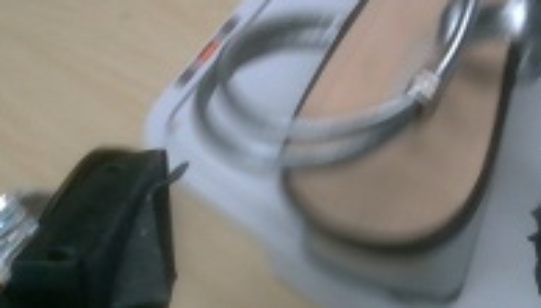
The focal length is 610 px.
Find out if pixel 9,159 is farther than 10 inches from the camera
Yes.
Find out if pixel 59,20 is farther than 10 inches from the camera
Yes.
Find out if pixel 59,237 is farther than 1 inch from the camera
Yes.
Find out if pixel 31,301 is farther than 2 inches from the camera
Yes.
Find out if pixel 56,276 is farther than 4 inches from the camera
No.
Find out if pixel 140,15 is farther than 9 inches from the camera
Yes.
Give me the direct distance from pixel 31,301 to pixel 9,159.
Around 17.2 inches.
